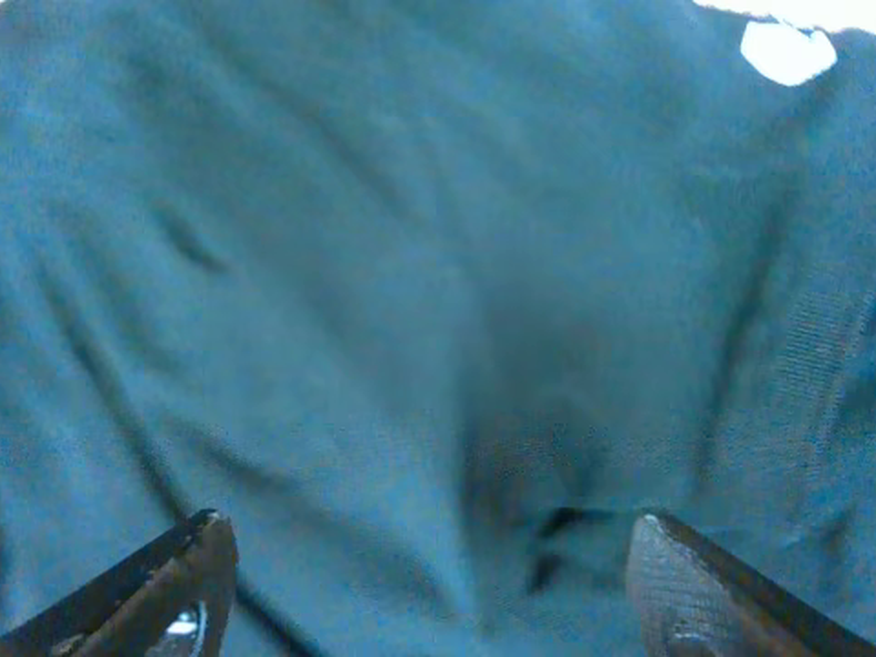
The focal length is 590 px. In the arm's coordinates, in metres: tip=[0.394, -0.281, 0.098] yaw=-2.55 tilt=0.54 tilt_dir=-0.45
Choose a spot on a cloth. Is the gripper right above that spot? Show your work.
Cloth: at (426, 280)
Where the gripper would land: (519, 447)
Offset right in the picture ≈ -0.032 m
Offset up in the picture ≈ 0.054 m
Picture right, in the arm's axes = (cos(yaw), sin(yaw)) = (cos(-2.55), sin(-2.55)) = (-0.830, -0.558)
Picture up, in the arm's axes = (-sin(yaw), cos(yaw)) = (0.558, -0.830)
Move = offset right × picture right + offset up × picture up = -0.032 × (-0.830, -0.558) + 0.054 × (0.558, -0.830) = (0.057, -0.027) m
New position = tip + move = (0.394, -0.281) + (0.057, -0.027) = (0.451, -0.308) m
Length of the move = √(0.057² + (-0.027)²) = 0.063 m
Lined up (within 0.02 m)? 0.063 ≥ 0.02, so no
